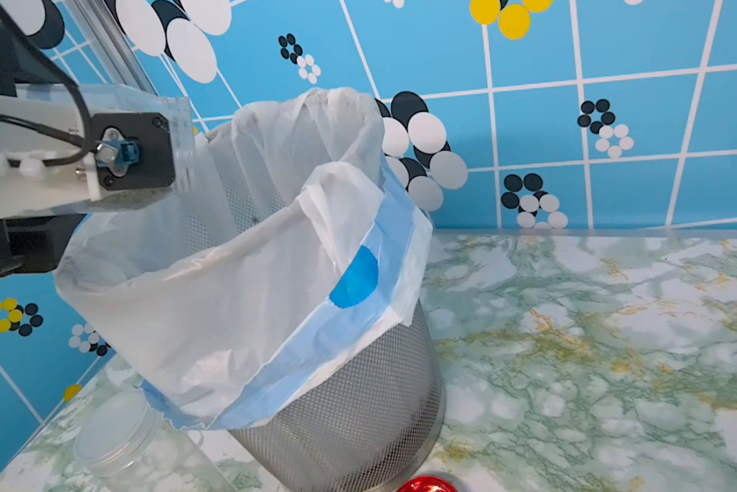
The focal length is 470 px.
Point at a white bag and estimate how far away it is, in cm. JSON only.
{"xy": [240, 284], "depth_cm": 25.4}
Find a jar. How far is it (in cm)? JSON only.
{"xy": [136, 452], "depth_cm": 31.5}
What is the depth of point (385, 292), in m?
0.23
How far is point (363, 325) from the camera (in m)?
0.23
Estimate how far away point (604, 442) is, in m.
0.38
